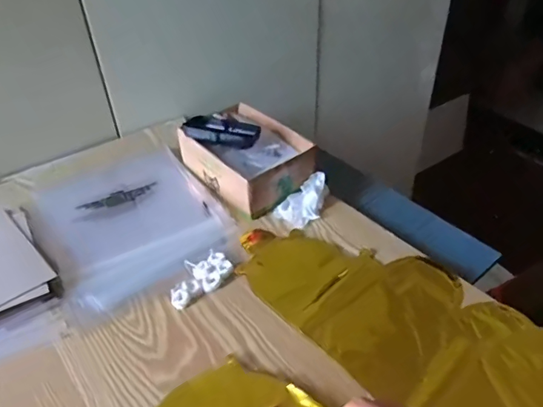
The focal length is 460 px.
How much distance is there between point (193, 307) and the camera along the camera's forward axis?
1.719 ft

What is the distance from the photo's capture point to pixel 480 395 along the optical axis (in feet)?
1.456

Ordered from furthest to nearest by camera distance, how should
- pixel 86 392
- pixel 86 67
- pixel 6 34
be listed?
1. pixel 86 67
2. pixel 6 34
3. pixel 86 392

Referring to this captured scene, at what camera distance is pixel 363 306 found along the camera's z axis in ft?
1.720

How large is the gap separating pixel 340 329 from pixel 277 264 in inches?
4.42

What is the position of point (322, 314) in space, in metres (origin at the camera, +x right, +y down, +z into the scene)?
(0.059, 0.128, 0.525)

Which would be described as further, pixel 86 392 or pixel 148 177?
pixel 148 177

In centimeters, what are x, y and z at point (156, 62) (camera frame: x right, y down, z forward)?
(-21.3, -26.3, 86.9)

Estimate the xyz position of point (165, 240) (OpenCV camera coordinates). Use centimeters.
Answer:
(-14.1, 4.9, 62.0)

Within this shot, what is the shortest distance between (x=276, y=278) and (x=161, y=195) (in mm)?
235

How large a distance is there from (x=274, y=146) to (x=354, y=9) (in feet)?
1.700

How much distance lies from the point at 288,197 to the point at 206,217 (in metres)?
0.118

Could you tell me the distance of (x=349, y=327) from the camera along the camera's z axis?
510 millimetres

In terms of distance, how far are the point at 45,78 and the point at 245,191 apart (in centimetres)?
38.0

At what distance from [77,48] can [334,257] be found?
518mm

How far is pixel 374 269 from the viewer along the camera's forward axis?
549mm

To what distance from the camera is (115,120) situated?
2.696ft

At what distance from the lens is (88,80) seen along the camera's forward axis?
76.6cm

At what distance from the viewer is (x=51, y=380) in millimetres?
464

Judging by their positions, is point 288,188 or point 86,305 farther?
point 288,188

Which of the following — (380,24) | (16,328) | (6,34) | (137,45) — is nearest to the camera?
(16,328)

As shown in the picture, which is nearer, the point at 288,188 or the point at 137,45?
the point at 288,188

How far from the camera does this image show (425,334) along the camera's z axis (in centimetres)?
49.1
